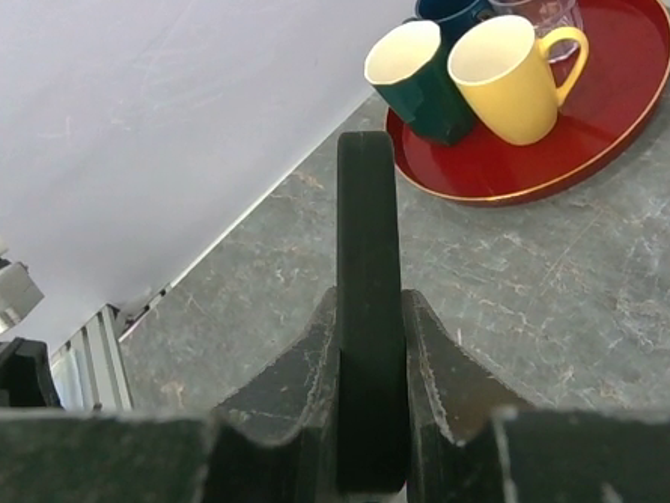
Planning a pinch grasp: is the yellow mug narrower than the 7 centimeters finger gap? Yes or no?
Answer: no
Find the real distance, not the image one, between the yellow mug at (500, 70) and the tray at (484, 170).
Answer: The distance is about 11.1 centimeters.
